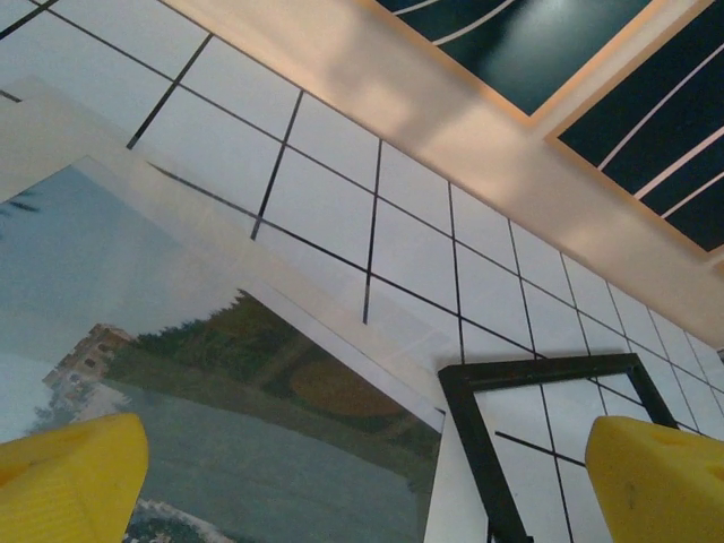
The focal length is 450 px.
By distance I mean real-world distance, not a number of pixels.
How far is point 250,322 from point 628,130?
1.469 ft

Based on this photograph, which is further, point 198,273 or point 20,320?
point 198,273

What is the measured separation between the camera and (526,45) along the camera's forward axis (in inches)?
16.57

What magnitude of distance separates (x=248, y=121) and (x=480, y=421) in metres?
0.312

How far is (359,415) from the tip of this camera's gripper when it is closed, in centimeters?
20.6

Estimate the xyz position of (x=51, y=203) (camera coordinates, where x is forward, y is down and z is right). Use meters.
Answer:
(0.253, -0.041, -0.176)

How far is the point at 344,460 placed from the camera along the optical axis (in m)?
0.269

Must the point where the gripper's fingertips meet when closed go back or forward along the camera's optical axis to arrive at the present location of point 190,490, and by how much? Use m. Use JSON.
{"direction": "forward", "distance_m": 0.121}

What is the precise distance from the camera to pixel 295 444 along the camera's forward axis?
25.8 centimetres

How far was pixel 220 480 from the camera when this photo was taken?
0.225m

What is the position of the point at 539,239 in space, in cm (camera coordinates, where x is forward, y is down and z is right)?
(59.1, -4.6, 23.7)

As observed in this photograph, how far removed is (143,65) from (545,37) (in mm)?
357

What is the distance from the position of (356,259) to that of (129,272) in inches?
6.88

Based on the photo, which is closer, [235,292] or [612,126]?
[235,292]

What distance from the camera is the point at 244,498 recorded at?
0.227m

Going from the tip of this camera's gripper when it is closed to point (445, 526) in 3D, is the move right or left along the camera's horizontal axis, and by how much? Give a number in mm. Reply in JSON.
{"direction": "right", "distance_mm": 53}

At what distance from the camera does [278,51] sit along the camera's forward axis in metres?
0.439

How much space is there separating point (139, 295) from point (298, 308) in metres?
0.102

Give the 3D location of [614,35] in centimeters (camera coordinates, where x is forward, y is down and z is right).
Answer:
(40.9, -22.0, 23.5)

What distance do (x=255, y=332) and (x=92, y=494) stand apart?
206mm

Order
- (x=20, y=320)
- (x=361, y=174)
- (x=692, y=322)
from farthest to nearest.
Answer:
(x=692, y=322)
(x=361, y=174)
(x=20, y=320)

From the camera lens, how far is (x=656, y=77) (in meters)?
0.434

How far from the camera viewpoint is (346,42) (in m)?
0.429

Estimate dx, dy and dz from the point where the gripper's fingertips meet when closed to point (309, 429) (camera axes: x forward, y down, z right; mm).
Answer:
(173, 58, -32)

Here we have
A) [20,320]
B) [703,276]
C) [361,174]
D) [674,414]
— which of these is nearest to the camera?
[20,320]

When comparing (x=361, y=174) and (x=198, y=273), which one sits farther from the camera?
(x=361, y=174)

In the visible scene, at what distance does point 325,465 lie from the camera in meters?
0.260
